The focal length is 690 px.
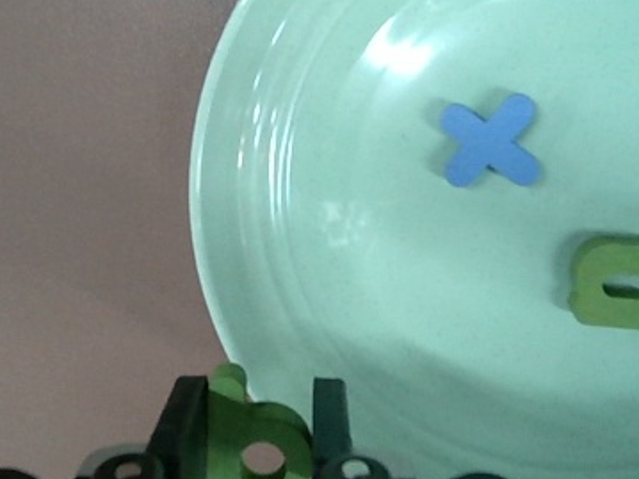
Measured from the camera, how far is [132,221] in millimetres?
218

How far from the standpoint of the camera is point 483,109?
190mm

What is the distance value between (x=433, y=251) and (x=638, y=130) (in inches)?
2.51

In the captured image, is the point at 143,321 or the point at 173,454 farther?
the point at 143,321

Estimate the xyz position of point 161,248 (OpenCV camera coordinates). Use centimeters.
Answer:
(-5.0, 0.3, 21.8)

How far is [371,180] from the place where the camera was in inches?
7.82

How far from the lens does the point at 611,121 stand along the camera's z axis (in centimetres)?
18.4

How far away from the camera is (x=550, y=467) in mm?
202

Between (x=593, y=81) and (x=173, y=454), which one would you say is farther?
(x=593, y=81)

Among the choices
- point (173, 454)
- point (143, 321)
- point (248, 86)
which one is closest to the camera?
point (173, 454)

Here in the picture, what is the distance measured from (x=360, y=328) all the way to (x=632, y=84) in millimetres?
101

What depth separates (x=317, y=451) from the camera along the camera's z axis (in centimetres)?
13.2

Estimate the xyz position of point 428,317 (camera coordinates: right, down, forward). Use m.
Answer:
(0.031, 0.022, 0.204)

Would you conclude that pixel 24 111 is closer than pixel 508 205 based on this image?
No

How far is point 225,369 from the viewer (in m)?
0.16

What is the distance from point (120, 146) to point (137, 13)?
0.04 meters

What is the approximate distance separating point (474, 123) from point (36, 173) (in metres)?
0.14

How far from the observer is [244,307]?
197 mm

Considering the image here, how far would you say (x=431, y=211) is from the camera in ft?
0.65

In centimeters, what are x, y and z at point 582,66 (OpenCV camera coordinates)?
(7.0, -4.6, 18.2)

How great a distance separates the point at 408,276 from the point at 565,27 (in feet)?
0.27

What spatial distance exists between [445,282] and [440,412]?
0.126 ft

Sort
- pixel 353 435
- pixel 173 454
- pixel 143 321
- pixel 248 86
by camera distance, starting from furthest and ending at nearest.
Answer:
pixel 143 321, pixel 353 435, pixel 248 86, pixel 173 454
